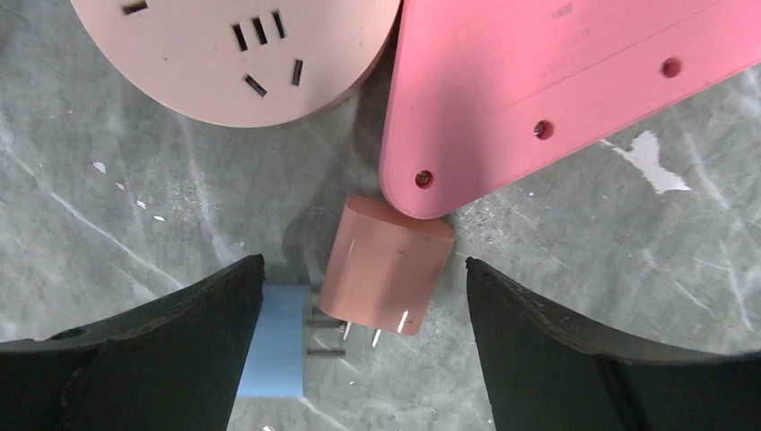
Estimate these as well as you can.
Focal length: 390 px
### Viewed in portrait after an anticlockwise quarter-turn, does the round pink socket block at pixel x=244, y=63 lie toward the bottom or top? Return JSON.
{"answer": "bottom"}

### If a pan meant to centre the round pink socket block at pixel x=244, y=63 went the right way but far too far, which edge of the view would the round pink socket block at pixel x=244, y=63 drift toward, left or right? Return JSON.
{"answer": "right"}

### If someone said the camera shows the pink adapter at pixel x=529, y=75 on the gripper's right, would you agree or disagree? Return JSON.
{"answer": "agree"}

